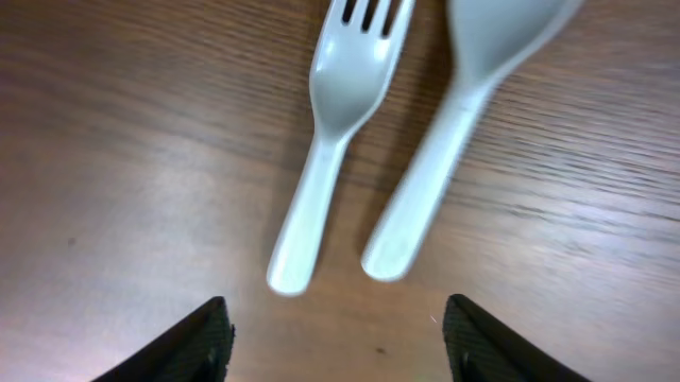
The estimated depth of the spot at pixel (x=354, y=121) from the camera is 11.7 cm.
From the lens, the spot at pixel (x=324, y=221) is about 15.3 cm away.
The z-distance from the camera to the spot at pixel (x=621, y=342) is 18.7 cm.
In terms of distance to the camera, between the spot at pixel (x=565, y=134) and the spot at pixel (x=23, y=343) the larger belongs to the spot at pixel (x=23, y=343).
In camera coordinates, the spot at pixel (x=285, y=162) has a depth of 14.0 cm.
The estimated distance from the spot at pixel (x=565, y=134) to the spot at pixel (x=257, y=121) is 11.0 cm.
